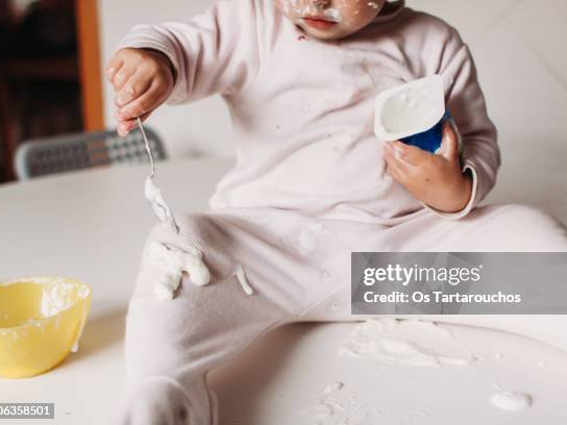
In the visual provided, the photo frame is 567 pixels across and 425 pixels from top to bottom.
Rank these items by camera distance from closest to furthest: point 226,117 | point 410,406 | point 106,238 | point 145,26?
point 410,406 → point 145,26 → point 106,238 → point 226,117

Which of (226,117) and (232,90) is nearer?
(232,90)

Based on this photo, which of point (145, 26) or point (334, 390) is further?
point (145, 26)

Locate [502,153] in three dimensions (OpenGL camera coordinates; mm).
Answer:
(357, 96, -1193)

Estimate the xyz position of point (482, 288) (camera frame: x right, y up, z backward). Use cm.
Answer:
(18, -7, -65)

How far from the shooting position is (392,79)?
2.25 ft

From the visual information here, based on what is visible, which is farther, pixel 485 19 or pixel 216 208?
pixel 485 19

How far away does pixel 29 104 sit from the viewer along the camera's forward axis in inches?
80.7

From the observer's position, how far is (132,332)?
0.53 meters

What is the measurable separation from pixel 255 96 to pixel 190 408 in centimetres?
33

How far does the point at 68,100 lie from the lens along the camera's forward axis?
208 centimetres

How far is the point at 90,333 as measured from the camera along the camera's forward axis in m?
0.64

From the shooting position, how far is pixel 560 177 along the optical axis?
3.29 feet

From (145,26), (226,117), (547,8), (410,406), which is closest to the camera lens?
(410,406)

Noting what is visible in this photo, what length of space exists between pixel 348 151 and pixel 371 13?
0.42ft

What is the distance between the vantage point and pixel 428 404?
1.70 feet

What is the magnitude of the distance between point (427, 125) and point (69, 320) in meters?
0.33

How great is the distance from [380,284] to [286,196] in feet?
0.40

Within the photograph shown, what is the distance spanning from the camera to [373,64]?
2.24 ft

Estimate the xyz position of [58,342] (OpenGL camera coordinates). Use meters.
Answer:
(-0.17, -0.10, -0.56)

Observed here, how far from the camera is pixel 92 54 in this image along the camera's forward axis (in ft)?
5.17

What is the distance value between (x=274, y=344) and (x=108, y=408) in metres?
0.15

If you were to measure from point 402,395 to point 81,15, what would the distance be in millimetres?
1289
